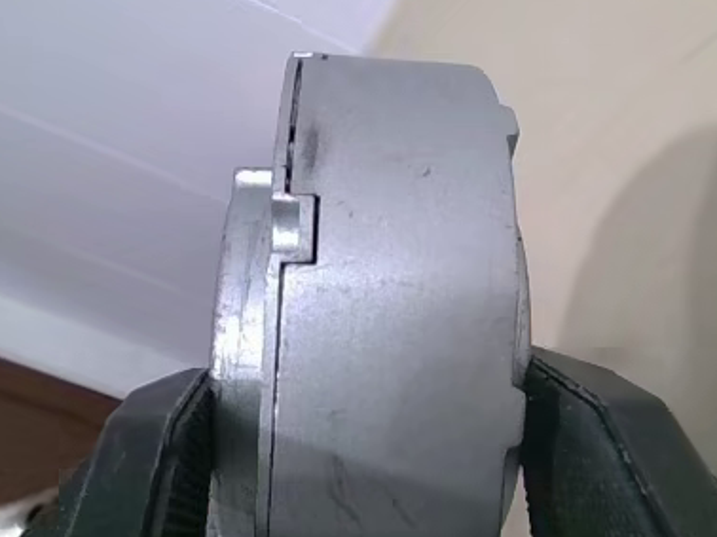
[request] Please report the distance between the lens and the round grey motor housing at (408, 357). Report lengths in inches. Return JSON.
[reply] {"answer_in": 3.4}
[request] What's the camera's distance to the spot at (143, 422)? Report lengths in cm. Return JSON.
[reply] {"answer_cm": 7.6}
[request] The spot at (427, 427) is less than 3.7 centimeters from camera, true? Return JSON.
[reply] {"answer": false}
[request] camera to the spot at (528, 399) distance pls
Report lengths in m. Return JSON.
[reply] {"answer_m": 0.094}
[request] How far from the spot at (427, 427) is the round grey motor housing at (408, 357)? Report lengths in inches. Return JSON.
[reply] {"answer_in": 0.3}
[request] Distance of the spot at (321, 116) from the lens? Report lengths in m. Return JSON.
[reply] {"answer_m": 0.100}
